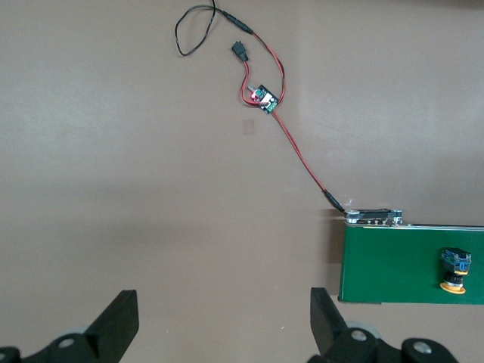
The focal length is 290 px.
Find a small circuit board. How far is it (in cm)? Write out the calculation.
Pixel: (261, 94)
Opposite edges: (252, 87), (273, 107)
Size in the image = √((273 − 252)² + (107 − 87)²) = 29 px
True size ≈ 5.8 cm
Depth = focal length × true size ÷ size in the image = 290 × 5.8 ÷ 29 = 58.0 cm
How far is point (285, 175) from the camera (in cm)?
60.0
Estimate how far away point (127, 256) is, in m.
0.61
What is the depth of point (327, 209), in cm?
61.1
